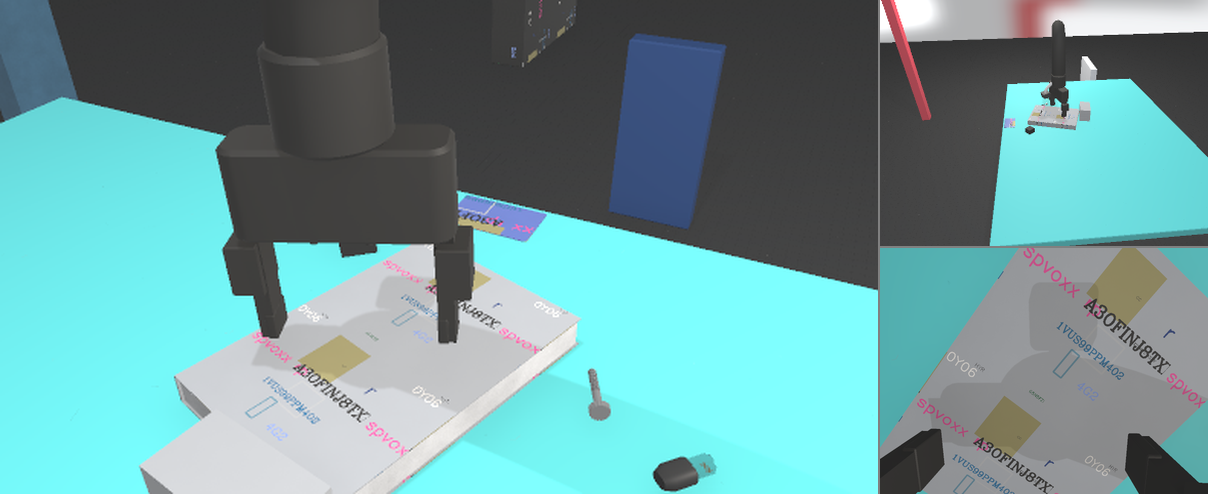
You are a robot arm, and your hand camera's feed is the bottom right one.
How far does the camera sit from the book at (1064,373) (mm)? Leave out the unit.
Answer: 116
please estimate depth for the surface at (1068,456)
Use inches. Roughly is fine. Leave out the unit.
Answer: 5
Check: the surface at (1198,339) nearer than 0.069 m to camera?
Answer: No
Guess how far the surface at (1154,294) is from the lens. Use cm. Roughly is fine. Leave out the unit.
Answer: 11
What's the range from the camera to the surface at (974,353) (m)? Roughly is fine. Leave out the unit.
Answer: 0.11
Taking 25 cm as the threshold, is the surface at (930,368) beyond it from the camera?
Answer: No
